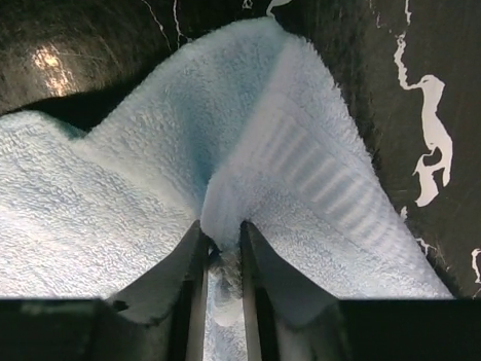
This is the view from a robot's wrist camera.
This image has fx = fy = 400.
Operator: What's the fingertip-to-target distance if the target is the towel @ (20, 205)? (in m)
Robot: 0.073m
